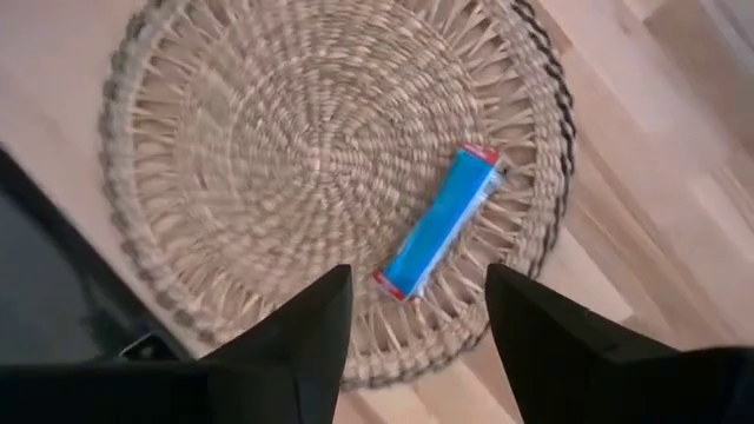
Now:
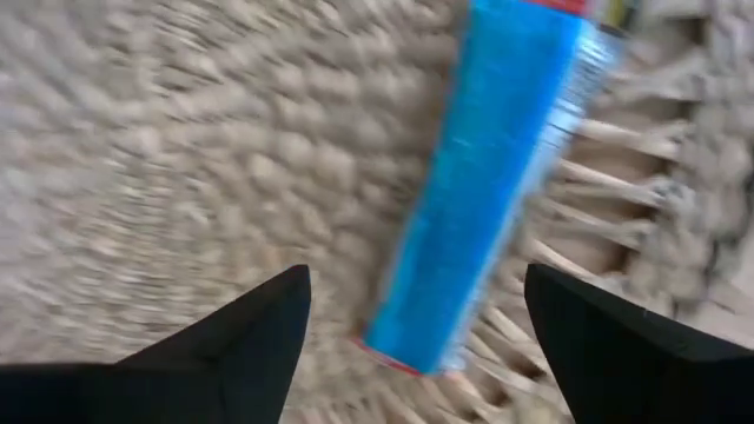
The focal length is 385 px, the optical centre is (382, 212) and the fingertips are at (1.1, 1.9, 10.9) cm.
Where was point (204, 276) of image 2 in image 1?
[311, 231]
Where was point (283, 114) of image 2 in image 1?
[378, 170]
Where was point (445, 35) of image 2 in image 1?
[447, 159]
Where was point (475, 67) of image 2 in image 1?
[453, 176]
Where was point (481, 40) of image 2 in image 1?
[458, 166]
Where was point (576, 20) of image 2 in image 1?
[489, 167]
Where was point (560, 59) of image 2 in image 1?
[482, 181]
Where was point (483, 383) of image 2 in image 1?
[429, 317]
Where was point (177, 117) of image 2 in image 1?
[333, 159]
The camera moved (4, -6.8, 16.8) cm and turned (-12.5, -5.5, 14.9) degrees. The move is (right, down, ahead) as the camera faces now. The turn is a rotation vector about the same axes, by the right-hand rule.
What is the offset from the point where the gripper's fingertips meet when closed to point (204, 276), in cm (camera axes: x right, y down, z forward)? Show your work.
In image 1: (311, 231)
Lens distortion: small
Without the rotation = (311, 231) rotated by (12.5, 5.5, -14.9) degrees = (344, 160)
Parallax in x = 344 − 204 = 140 px
Pixels from centre = 344 − 382 = -38 px
Depth = (focal length × move right − pixels from centre × move ahead) ÷ parallax = (385 × 4 − (-38) × 16.8) ÷ 140 = (1540 − (-638.4)) ÷ 140 = 2178.4 ÷ 140 = 15.6 cm
Right of the camera = (x − centre x) × depth ÷ focal length = (204 − 382) × 15.6 ÷ 385 = -7.2 cm
Down from the camera = (y − centre y) × depth ÷ focal length = (276 − 212) × 15.6 ÷ 385 = 2.6 cm
Offset = (right, down, depth) − fingertips = (-7.2, 2.6, 15.6) − (1.1, 1.9, 10.9) = (-8.3, 0.7, 4.7) cm
Between the fingers? no
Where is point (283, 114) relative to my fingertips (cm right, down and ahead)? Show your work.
In image 1: (378, 170)
Lens distortion: small
Without the rotation = (378, 170) rotated by (12.5, 5.5, -14.9) degrees = (393, 80)
Parallax in x = 393 − 283 = 110 px
Pixels from centre = 393 − 382 = 11 px
Depth = (focal length × move right − pixels from centre × move ahead) ÷ parallax = (385 × 4 − 11 × 16.8) ÷ 110 = (1540 − 184.8) ÷ 110 = 1355.2 ÷ 110 = 12.3 cm
Right of the camera = (x − centre x) × depth ÷ focal length = (283 − 382) × 12.3 ÷ 385 = -3.2 cm
Down from the camera = (y − centre y) × depth ÷ focal length = (114 − 212) × 12.3 ÷ 385 = -3.1 cm
Offset = (right, down, depth) − fingertips = (-3.2, -3.1, 12.3) − (1.1, 1.9, 10.9) = (-4.3, -5.0, 1.4) cm
Between the fingers? no
